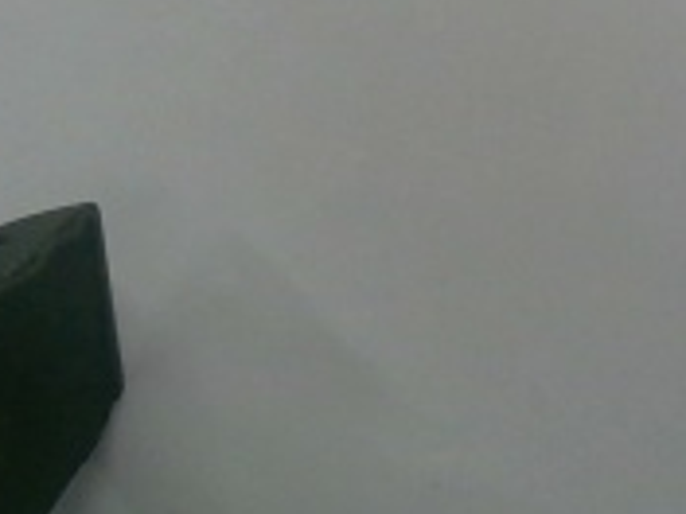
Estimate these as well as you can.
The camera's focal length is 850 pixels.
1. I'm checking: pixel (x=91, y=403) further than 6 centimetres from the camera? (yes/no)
Yes.
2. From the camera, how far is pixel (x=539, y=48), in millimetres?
114
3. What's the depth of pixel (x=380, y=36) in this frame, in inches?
4.6
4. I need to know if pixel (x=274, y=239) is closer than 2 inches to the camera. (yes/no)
No.
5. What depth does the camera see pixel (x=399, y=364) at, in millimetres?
103
